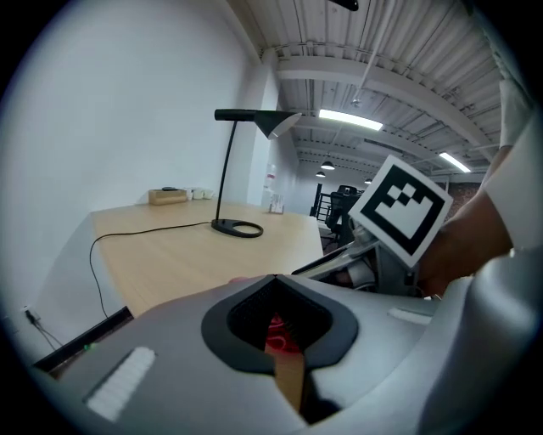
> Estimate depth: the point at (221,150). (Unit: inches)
Somewhere near 46.9 in.
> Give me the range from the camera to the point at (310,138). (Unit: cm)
Maybe 398.5 cm.
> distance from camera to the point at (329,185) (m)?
Somewhere near 4.351 m.
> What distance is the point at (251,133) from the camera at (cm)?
I'd estimate 129.1 cm.
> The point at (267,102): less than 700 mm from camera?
No
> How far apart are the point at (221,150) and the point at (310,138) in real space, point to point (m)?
Roughly 3.899 m in a straight line.
